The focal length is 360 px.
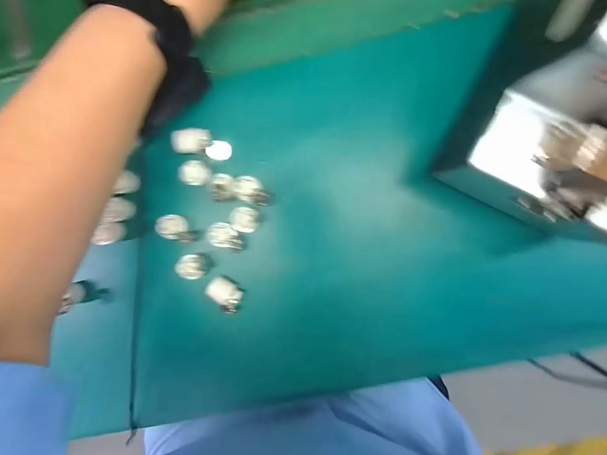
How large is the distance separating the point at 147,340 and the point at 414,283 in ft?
1.024

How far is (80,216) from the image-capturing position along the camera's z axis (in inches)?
8.22

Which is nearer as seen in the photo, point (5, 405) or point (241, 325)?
point (5, 405)

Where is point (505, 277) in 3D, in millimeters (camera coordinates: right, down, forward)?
(211, 53, 403)

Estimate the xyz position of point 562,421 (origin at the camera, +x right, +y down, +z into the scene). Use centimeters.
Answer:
(33.1, 25.2, 50.1)

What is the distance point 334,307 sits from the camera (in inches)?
18.05

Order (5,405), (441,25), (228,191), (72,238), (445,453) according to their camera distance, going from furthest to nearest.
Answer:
(445,453)
(441,25)
(228,191)
(72,238)
(5,405)

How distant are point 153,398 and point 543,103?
40.5 cm

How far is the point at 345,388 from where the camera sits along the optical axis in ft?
1.454

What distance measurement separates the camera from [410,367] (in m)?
0.442

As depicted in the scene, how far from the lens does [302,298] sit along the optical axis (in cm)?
45.2

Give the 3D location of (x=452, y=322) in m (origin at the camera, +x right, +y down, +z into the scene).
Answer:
(0.168, 0.110, 0.431)

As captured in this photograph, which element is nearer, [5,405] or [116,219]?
[5,405]

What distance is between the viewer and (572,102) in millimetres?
242

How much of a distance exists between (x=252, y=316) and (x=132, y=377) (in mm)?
146

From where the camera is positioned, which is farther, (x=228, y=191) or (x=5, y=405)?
(x=228, y=191)

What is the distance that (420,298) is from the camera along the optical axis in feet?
1.463

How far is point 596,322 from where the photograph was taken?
13.74 inches

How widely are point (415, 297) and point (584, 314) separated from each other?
15.2 cm

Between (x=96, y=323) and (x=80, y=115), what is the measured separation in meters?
0.215

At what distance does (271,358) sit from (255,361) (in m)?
0.020

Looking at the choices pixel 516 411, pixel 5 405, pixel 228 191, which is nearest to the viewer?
pixel 5 405

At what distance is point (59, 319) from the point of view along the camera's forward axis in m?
0.288
